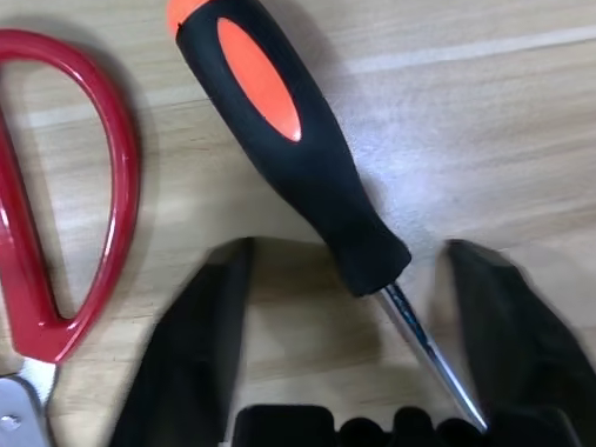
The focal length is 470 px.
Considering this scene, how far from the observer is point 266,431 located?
0.199ft

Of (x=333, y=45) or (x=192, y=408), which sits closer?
(x=192, y=408)

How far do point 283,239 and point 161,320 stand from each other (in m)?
0.045

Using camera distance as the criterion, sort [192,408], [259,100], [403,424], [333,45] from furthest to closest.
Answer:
[333,45]
[259,100]
[192,408]
[403,424]

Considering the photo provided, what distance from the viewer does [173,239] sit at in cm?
12.6

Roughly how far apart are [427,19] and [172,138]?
7.5 centimetres

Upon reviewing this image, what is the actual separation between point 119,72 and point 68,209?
0.040 m

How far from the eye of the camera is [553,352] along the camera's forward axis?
3.03 inches

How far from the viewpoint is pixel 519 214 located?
4.76 inches

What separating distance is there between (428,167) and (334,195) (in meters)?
0.031

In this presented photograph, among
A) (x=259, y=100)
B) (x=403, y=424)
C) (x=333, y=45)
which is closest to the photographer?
(x=403, y=424)

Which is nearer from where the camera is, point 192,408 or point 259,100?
point 192,408

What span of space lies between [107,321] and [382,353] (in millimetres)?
75

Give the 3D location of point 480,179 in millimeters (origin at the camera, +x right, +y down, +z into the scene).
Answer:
(49, -12, 122)

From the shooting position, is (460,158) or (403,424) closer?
(403,424)

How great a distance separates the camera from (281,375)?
0.408ft

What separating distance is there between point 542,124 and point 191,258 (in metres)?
0.101

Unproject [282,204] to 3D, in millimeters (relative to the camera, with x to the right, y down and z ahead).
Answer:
(-4, -5, 125)

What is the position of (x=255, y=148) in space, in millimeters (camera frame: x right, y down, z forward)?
(-10, -17, 108)

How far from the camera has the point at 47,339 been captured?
12.5 cm

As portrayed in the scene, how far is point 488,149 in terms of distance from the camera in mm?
122

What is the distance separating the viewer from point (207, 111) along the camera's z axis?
12.6 centimetres

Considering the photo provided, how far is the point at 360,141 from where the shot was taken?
12.4cm
